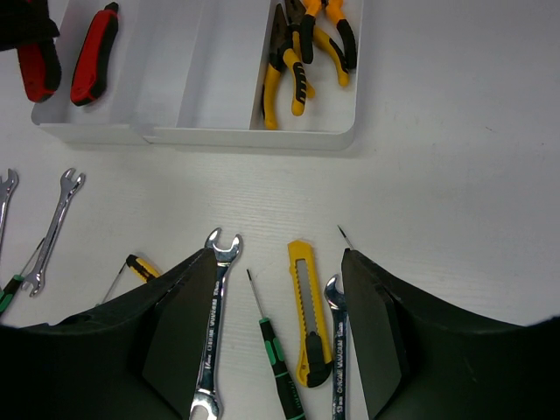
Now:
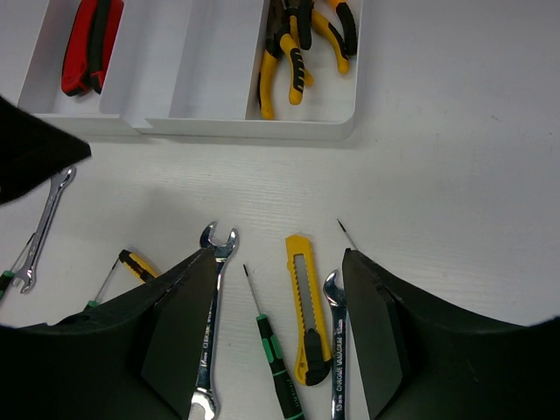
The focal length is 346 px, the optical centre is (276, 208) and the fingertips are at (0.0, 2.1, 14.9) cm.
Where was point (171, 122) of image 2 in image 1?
[178, 132]
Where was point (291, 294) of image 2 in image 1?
[293, 298]
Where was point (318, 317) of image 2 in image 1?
[319, 320]
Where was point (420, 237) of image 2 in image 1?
[418, 243]
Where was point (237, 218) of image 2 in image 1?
[241, 224]
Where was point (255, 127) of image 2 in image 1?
[258, 137]
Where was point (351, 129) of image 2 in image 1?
[351, 138]
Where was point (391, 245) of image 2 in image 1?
[390, 250]
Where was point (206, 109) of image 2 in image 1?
[211, 120]
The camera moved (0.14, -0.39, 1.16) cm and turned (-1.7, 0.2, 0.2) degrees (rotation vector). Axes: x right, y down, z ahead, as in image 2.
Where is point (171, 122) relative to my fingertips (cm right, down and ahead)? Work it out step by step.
Match in image 1: (178, 132)
Lens distortion: small
Corrected for the turn = (178, 132) rotated by (1.7, -0.2, -0.2) degrees = (176, 121)
Parallax in x = 176 − 171 = 5 px, too small to triangulate
Estimated depth ≈ 34.0 cm
Right of the camera ≈ -10.5 cm
Down from the camera ≈ -8.6 cm
Offset = (right, down, depth) − fingertips = (-10.5, -8.6, 34.0) − (0.0, 2.1, 14.9) = (-10.5, -10.7, 19.1) cm
Between the fingers? no
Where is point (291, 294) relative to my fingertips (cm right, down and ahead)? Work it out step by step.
Match in image 1: (293, 298)
Lens distortion: small
Corrected for the turn = (293, 298) rotated by (1.7, -0.2, -0.2) degrees = (292, 287)
Parallax in y = 287 − 294 = -7 px, too small to triangulate
Estimated depth ≈ 31.1 cm
Right of the camera = (x − centre x) × depth ÷ focal length = (291 − 276) × 31.1 ÷ 346 = 1.3 cm
Down from the camera = (y − centre y) × depth ÷ focal length = (294 − 208) × 31.1 ÷ 346 = 7.7 cm
Offset = (right, down, depth) − fingertips = (1.3, 7.7, 31.1) − (0.0, 2.1, 14.9) = (1.3, 5.6, 16.2) cm
Between the fingers? no
